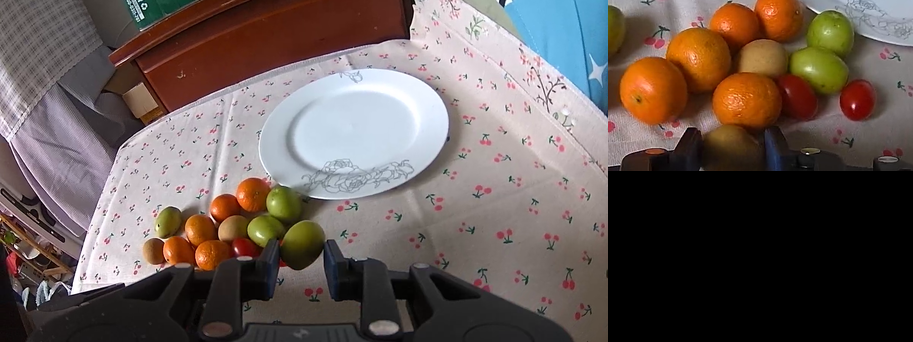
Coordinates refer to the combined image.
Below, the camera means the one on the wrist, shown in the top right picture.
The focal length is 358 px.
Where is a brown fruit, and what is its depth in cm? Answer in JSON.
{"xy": [761, 58], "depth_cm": 18.6}
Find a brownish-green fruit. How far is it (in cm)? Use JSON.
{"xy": [733, 153], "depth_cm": 14.3}
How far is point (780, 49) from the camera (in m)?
0.193
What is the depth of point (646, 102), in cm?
15.7
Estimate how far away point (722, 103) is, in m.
0.164
